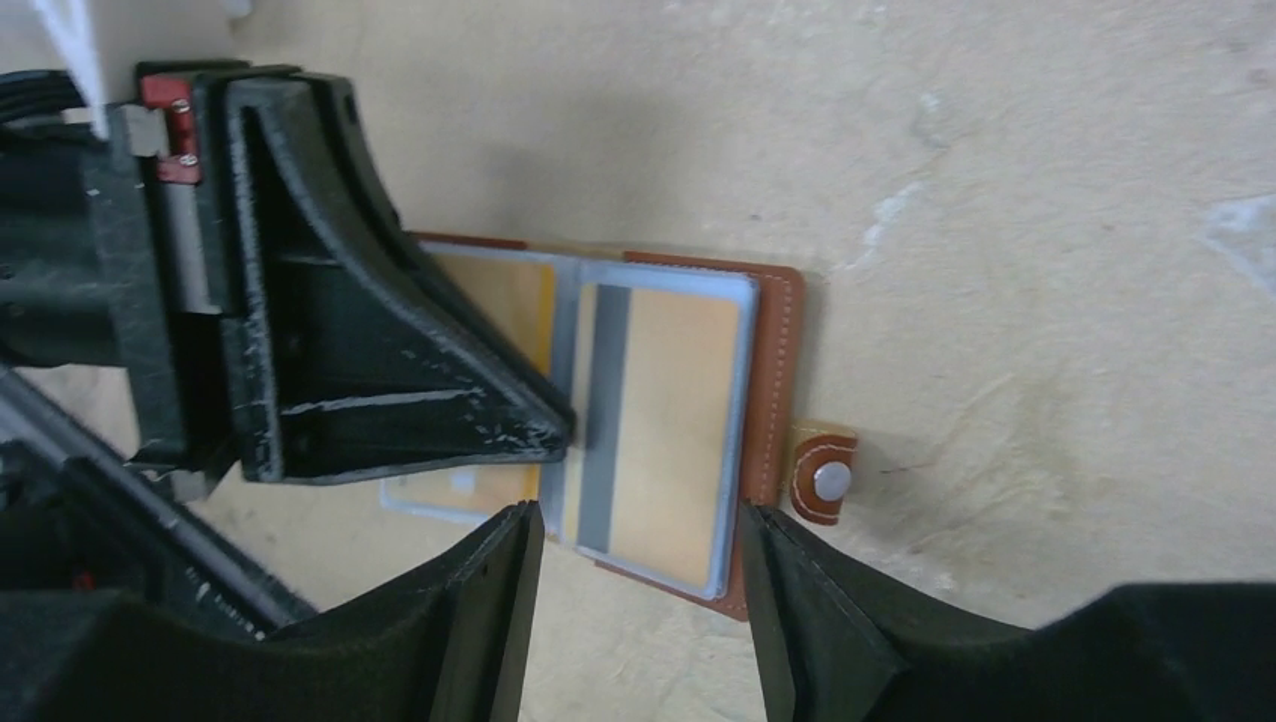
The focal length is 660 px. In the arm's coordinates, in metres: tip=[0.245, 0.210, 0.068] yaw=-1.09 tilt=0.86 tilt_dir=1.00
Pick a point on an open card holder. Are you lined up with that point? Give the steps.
Open card holder: at (777, 376)
Spot straight below the gripper: (722, 448)
Gap right in the picture ≈ 0.015 m
Gap up in the picture ≈ 0.022 m
Picture right, in the arm's axes = (cos(yaw), sin(yaw)) = (cos(-1.09), sin(-1.09)) = (0.462, -0.887)
Picture up, in the arm's axes = (-sin(yaw), cos(yaw)) = (0.887, 0.462)
Move = gap right · picture right + gap up · picture up = 0.015 · (0.462, -0.887) + 0.022 · (0.887, 0.462) = (0.026, -0.003) m
Goal = tip + move = (0.245, 0.210) + (0.026, -0.003) = (0.271, 0.207) m
Distance to move = √(0.026² + (-0.003)²) = 0.026 m
Lined up (within 0.02 m)? 0.026 ≥ 0.02, so no
